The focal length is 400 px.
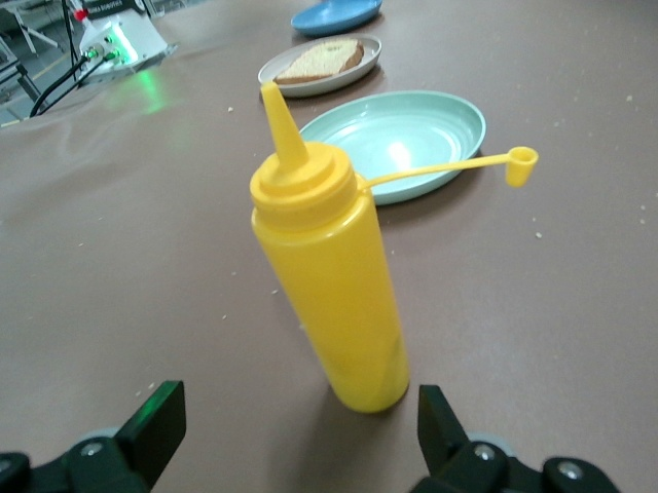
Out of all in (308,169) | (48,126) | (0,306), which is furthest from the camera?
(48,126)

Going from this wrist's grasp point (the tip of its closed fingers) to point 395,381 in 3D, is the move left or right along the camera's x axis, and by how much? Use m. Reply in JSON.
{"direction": "right", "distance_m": 0.045}

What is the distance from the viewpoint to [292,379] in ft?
0.827

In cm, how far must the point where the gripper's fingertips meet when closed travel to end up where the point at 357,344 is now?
3.2

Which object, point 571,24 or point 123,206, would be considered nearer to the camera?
point 123,206

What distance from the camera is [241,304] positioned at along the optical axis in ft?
1.017

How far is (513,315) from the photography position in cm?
24.9

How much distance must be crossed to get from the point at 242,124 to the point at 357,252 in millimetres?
475

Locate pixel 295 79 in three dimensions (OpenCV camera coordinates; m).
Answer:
(-0.054, -0.255, 0.598)

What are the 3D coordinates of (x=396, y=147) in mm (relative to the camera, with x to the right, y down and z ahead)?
(68, -106, 415)

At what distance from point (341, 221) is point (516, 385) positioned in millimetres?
153

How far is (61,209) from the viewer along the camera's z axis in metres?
0.503

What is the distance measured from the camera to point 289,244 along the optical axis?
138 millimetres

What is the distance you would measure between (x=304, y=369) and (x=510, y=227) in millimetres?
187

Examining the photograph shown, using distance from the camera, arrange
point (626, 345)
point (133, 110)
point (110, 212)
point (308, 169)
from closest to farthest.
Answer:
point (308, 169), point (626, 345), point (110, 212), point (133, 110)

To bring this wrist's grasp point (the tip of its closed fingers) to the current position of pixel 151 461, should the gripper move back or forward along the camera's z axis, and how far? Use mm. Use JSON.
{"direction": "back", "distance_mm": 42}

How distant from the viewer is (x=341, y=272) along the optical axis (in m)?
0.148

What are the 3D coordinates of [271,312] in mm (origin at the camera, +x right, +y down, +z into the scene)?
(-45, 48, 297)

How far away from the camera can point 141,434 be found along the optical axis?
11.6 centimetres

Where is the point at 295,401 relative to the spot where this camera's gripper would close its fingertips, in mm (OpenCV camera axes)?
(-11, 33, 77)

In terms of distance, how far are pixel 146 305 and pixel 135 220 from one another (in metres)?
0.147

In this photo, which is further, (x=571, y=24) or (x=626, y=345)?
(x=571, y=24)

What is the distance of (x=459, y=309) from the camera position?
0.262 m

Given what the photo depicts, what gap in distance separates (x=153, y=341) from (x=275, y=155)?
0.734ft

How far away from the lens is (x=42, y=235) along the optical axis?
46.3cm

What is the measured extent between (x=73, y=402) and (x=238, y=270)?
0.491ft

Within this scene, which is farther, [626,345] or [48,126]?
[48,126]
